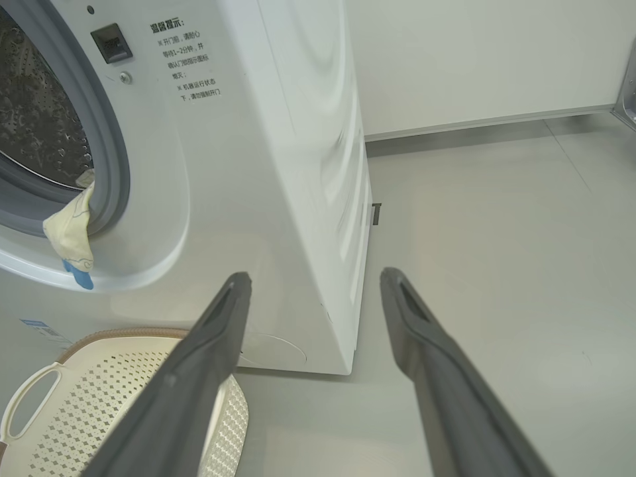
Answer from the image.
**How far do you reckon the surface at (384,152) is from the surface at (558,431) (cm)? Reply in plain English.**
They're about 71.5cm apart.

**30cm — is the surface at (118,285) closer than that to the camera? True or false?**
False

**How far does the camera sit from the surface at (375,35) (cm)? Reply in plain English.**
I'd estimate 64.6cm.

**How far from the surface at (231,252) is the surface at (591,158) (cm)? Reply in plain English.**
~80.4cm

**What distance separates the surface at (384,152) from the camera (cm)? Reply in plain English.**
90.3cm.

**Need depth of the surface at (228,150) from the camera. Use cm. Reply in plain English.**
Looks like 23.3cm.

